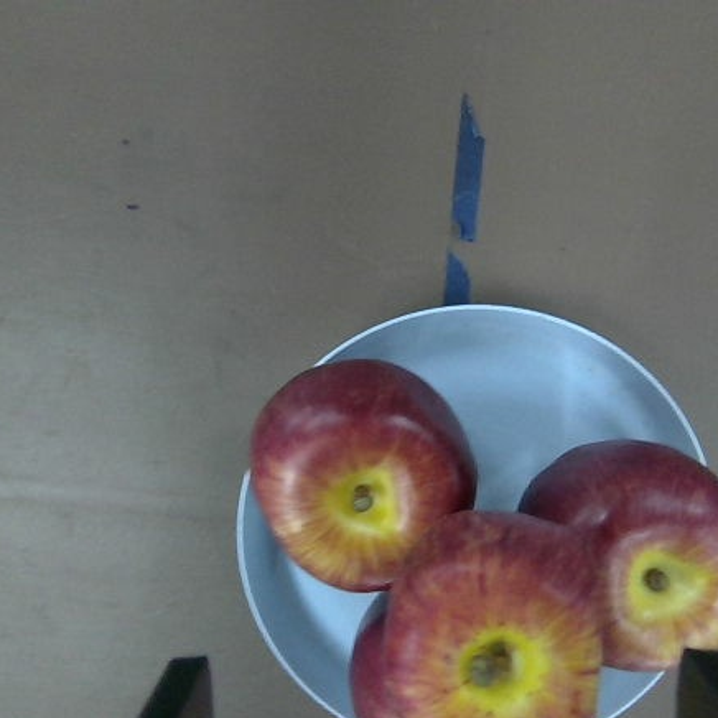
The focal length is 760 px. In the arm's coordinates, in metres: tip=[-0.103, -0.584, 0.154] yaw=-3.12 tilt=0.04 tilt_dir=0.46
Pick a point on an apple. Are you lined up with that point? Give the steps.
Apple: pixel (491, 657)
Going straight down, the gripper lands at: (437, 613)
Error right in the image ≈ 0.014 m
Error up in the image ≈ -0.012 m
Image right, in the arm's axes = (cos(yaw), sin(yaw)) = (cos(-3.12), sin(-3.12)) = (-1.000, -0.022)
Image up, in the arm's axes = (-sin(yaw), cos(yaw)) = (0.022, -1.000)
Move = error right × image right + error up × image up = 0.014 × (-1.000, -0.022) + (-0.012) × (0.022, -1.000) = (-0.014, 0.012) m
New position = tip + move = (-0.103, -0.584) + (-0.014, 0.012) = (-0.117, -0.572) m
Length of the move = √((-0.014)² + 0.012²) = 0.018 m
Lined up (within 0.02 m)? 0.018 < 0.02, so yes
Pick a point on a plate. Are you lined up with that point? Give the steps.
Plate: pixel (545, 387)
Going straight down, the gripper lands at: (437, 613)
Error right in the image ≈ 0.045 m
Error up in the image ≈ 0.046 m
Image right, in the arm's axes = (cos(yaw), sin(yaw)) = (cos(-3.12), sin(-3.12)) = (-1.000, -0.022)
Image up, in the arm's axes = (-sin(yaw), cos(yaw)) = (0.022, -1.000)
Move = error right × image right + error up × image up = 0.045 × (-1.000, -0.022) + 0.046 × (0.022, -1.000) = (-0.044, -0.047) m
New position = tip + move = (-0.103, -0.584) + (-0.044, -0.047) = (-0.147, -0.631) m
Length of the move = √((-0.044)² + (-0.047)²) = 0.064 m
Lined up (within 0.02 m)? 0.064 ≥ 0.02, so no
